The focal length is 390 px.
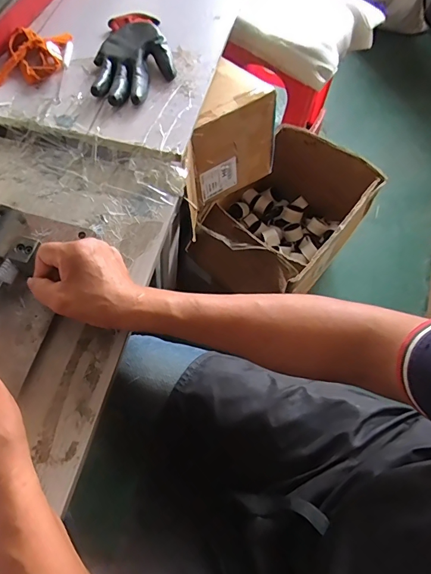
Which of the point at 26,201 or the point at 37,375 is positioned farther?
the point at 26,201

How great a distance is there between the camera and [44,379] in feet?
1.27

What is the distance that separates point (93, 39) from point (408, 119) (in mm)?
1287

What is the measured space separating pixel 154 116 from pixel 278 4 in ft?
3.05

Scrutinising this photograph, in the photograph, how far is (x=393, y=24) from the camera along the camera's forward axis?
2.02 m

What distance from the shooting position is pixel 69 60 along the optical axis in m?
0.57

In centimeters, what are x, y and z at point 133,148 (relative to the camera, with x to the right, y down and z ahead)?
(-11.8, -19.3, 51.4)

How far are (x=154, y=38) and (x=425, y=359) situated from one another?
1.833 feet

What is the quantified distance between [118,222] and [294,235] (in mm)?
817

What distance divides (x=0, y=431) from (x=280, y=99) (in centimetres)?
115.5

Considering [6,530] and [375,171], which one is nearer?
[6,530]

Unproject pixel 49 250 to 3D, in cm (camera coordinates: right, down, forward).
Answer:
(-17.1, -3.8, 36.8)

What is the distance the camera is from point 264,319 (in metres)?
0.38

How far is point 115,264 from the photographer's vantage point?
393 mm

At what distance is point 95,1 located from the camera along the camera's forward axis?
2.125 ft

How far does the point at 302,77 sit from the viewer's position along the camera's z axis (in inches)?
43.30

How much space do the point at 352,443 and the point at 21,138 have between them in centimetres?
58.9

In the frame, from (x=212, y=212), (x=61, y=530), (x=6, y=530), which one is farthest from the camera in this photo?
(x=212, y=212)

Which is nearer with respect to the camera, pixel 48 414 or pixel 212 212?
pixel 48 414

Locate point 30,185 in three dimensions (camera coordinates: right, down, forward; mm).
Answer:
(-258, -141, 492)

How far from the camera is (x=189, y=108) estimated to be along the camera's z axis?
1.830 ft

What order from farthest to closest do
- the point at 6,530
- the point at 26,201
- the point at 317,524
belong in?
the point at 26,201 > the point at 317,524 > the point at 6,530

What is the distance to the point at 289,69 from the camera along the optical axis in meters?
1.10
